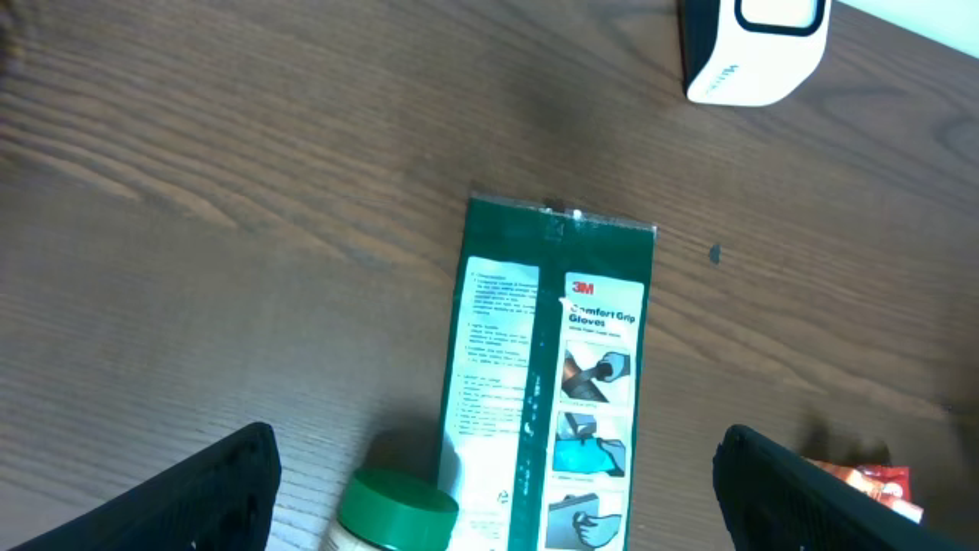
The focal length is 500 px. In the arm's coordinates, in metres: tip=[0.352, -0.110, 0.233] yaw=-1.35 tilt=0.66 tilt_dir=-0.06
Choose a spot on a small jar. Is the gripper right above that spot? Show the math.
Small jar: pixel (395, 515)
Going straight down, the gripper lands at: (413, 387)
Offset right in the image ≈ -0.011 m
Offset up in the image ≈ -0.061 m
Image right, in the arm's axes = (cos(yaw), sin(yaw)) = (cos(-1.35), sin(-1.35)) = (0.219, -0.976)
Image up, in the arm's axes = (-sin(yaw), cos(yaw)) = (0.976, 0.219)
Move = offset right × image right + offset up × image up = -0.011 × (0.219, -0.976) + (-0.061) × (0.976, 0.219) = (-0.062, -0.003) m
New position = tip + move = (0.352, -0.110) + (-0.062, -0.003) = (0.290, -0.113) m
Length of the move = √((-0.062)² + (-0.003)²) = 0.062 m
Lined up (within 0.02 m)? 0.062 ≥ 0.02, so no
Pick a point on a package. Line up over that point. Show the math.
Package: pixel (556, 267)
Going straight down, the gripper lands at: (413, 387)
Offset right in the image ≈ 0.096 m
Offset up in the image ≈ 0.083 m
Image right, in the arm's axes = (cos(yaw), sin(yaw)) = (cos(-1.35), sin(-1.35)) = (0.219, -0.976)
Image up, in the arm's axes = (-sin(yaw), cos(yaw)) = (0.976, 0.219)
Move = offset right × image right + offset up × image up = 0.096 × (0.219, -0.976) + 0.083 × (0.976, 0.219) = (0.102, -0.076) m
New position = tip + move = (0.352, -0.110) + (0.102, -0.076) = (0.454, -0.186) m
Length of the move = √(0.102² + (-0.076)²) = 0.127 m
Lined up before the move (within 0.02 m)? 0.127 ≥ 0.02, so no
